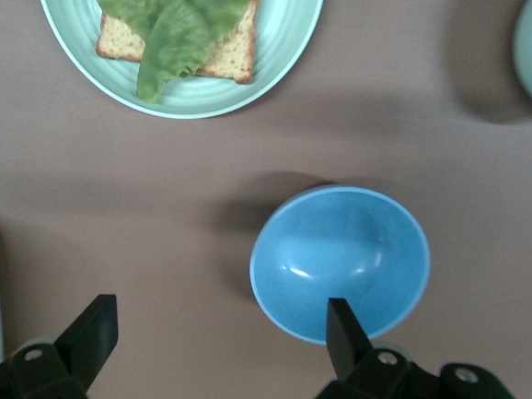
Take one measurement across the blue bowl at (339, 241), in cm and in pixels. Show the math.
True size ≈ 13.5 cm
Edge pixels: (251, 274), (429, 251)
Apparent size = sqrt((429 - 251)^2 + (274 - 251)^2) = 179 px
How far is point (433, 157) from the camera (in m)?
0.300
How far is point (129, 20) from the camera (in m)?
0.250
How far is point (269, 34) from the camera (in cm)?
26.5
